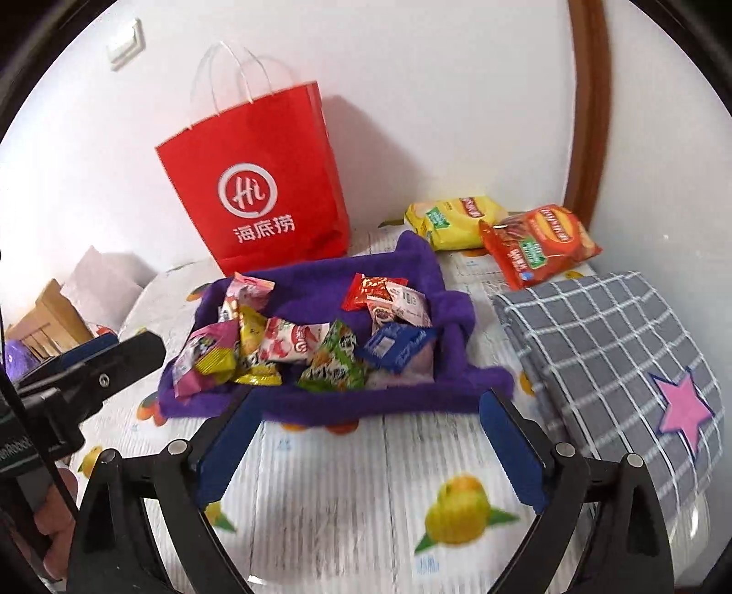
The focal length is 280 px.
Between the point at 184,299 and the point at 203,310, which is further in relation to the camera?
the point at 184,299

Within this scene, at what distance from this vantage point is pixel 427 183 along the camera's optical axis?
463 millimetres

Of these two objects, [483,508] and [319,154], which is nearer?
[483,508]

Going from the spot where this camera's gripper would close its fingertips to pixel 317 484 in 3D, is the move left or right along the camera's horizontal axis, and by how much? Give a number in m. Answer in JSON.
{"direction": "left", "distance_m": 0.048}

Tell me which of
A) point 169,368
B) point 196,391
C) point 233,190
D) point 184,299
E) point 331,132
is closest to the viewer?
point 196,391

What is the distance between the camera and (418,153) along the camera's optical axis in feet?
1.381

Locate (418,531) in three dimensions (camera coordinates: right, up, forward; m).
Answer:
(0.038, -0.175, 0.171)

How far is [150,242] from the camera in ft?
1.588

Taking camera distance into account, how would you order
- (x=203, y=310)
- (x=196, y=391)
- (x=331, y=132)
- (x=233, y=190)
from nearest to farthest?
(x=196, y=391) → (x=233, y=190) → (x=203, y=310) → (x=331, y=132)

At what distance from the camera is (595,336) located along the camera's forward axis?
0.780 ft

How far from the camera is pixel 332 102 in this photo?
1.141ft

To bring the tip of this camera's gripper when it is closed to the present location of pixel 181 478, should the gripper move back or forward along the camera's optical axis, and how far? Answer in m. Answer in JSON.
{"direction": "back", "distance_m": 0.077}

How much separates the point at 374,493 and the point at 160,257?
0.651 metres

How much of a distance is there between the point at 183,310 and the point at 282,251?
21.7 centimetres

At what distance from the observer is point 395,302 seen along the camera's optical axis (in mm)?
313

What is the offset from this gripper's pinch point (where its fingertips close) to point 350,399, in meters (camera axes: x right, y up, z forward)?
(-0.019, -0.040, 0.107)

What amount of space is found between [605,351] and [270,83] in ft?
1.873

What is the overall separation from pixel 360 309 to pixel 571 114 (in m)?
0.545

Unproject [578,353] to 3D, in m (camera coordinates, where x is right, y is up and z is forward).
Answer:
(0.209, -0.043, 0.226)

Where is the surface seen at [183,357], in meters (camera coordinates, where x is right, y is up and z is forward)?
(-0.194, -0.049, 0.242)

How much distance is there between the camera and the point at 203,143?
0.867 ft

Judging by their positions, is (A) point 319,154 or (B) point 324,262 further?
(B) point 324,262

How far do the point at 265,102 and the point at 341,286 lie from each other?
26.2 cm

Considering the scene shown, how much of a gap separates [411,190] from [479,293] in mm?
241

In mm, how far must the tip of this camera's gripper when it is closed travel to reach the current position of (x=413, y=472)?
134

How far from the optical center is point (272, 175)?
316 millimetres

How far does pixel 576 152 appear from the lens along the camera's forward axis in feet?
1.244
